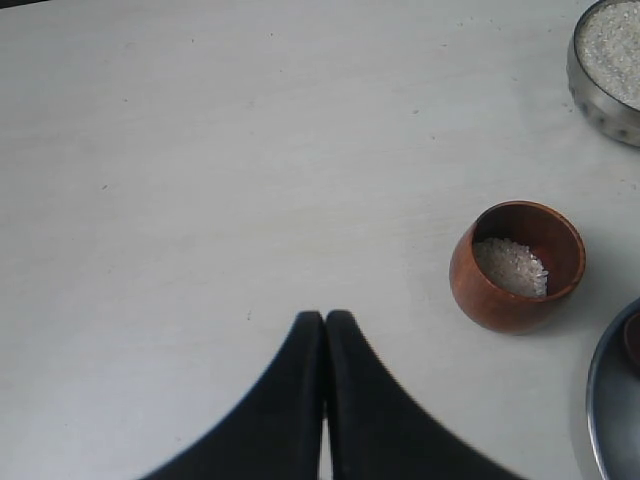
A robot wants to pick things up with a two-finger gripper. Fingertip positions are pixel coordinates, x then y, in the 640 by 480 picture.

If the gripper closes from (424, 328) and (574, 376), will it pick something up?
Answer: No

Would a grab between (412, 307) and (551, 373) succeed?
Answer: No

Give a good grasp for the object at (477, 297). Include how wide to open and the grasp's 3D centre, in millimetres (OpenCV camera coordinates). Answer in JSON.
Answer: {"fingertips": [[443, 256], [556, 329]], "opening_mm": 90, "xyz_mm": [130, 53, 360]}

